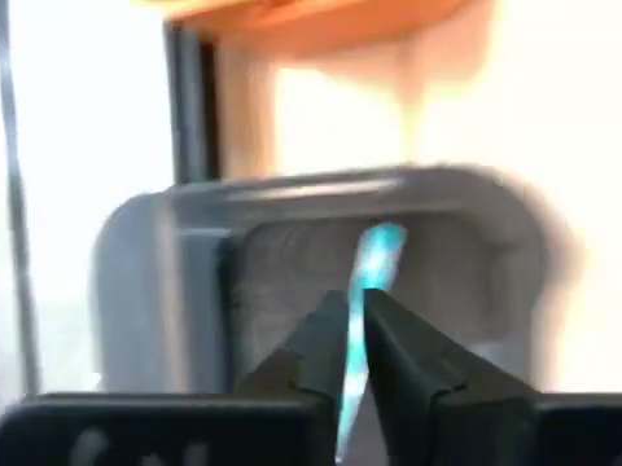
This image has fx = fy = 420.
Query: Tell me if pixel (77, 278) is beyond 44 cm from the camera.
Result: No
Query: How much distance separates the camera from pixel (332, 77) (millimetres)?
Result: 189 mm or so.
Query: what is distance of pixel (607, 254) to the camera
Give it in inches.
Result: Roughly 6.1 in.
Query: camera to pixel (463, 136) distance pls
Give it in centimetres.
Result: Depth: 17.1 cm.
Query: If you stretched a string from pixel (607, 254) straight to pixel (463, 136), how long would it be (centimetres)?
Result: It's about 7.1 cm.
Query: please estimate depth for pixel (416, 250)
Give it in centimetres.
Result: The camera is 17.8 cm from pixel (416, 250).
